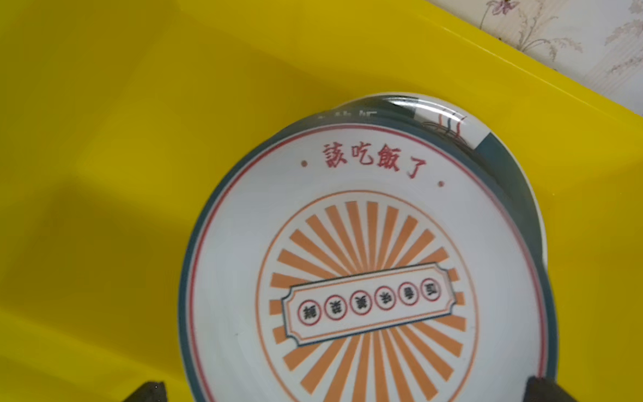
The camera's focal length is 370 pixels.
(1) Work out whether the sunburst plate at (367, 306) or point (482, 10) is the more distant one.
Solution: point (482, 10)
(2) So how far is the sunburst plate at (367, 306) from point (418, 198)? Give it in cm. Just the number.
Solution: 5.9
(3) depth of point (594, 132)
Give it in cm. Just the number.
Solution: 22.2
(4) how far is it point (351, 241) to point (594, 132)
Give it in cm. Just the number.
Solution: 17.5
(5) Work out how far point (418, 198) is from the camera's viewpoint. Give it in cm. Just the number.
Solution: 19.0
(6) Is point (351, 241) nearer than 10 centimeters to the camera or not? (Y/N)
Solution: N
